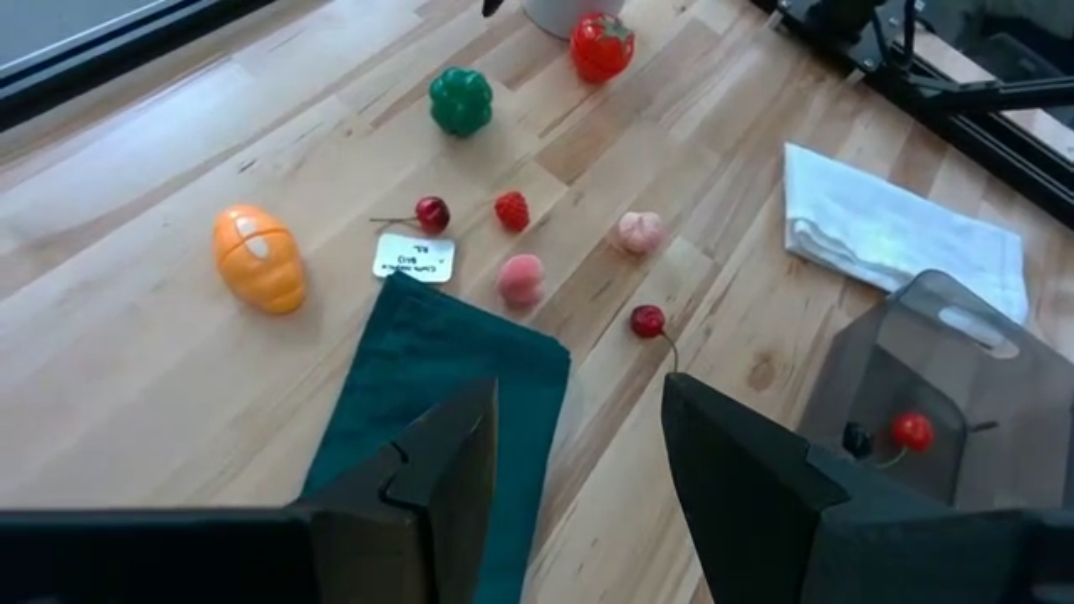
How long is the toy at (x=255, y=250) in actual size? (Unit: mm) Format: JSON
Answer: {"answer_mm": 65}
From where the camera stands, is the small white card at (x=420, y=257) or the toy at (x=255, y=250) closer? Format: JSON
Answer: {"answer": "toy"}
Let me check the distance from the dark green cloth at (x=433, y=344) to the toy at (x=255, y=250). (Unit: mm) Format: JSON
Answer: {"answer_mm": 112}
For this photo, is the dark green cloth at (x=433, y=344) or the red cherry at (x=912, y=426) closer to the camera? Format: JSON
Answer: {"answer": "dark green cloth"}
